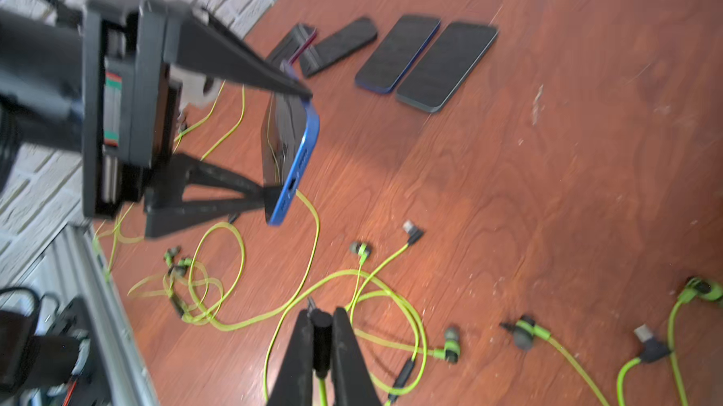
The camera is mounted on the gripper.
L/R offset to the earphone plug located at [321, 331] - left 0.1 centimetres
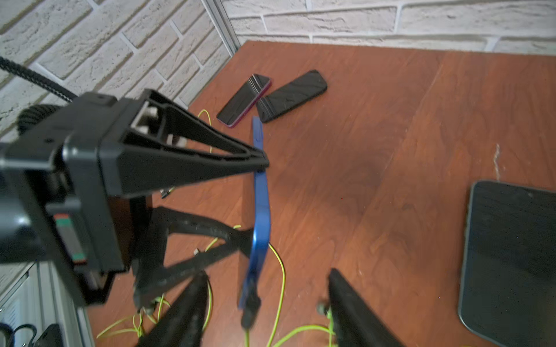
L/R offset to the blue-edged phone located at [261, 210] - left 0.4 centimetres
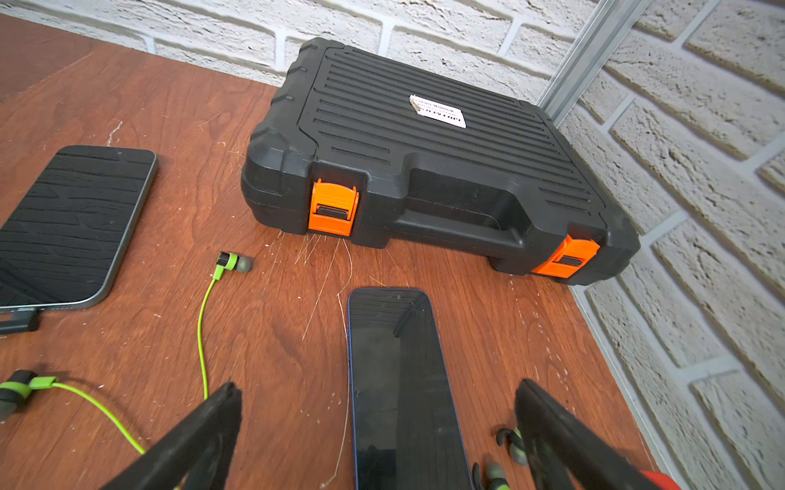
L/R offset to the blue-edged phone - right 1.3 centimetres
